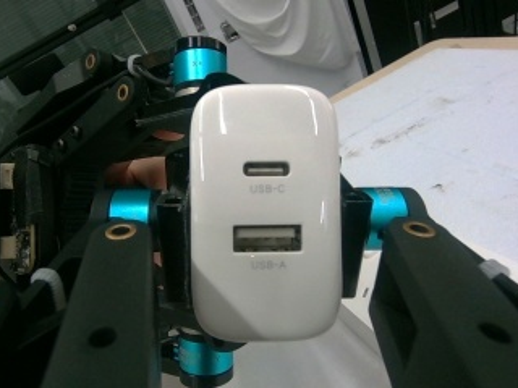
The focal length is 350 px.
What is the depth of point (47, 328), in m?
0.062
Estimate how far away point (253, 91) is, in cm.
7.9
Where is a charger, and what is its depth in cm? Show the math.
Location: (266, 210)
Edge pixels: (265, 84), (265, 340)
Apparent size = 340 - 84 = 256 px
True size: about 5.7 cm
Distance = focal length * true size / apparent size = 350 * 5.7 / 256 = 7.8 cm
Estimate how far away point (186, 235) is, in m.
0.084
